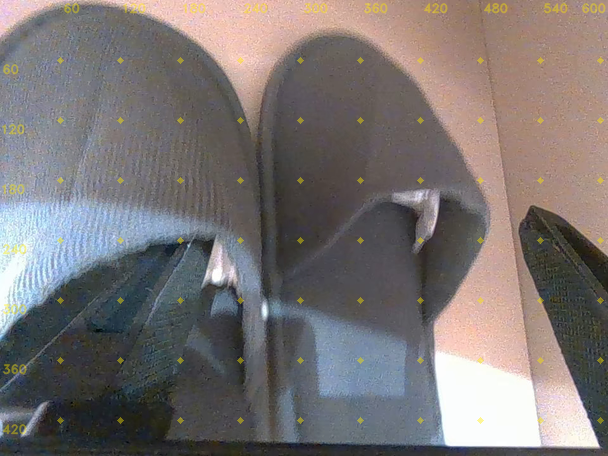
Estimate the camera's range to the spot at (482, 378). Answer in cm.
24.2
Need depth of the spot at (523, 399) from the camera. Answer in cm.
24.9
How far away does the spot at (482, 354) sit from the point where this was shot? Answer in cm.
25.0
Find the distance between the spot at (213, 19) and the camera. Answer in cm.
27.1
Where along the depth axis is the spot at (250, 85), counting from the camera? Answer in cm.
26.2
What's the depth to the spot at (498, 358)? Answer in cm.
25.5
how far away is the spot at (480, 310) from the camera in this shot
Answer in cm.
26.4
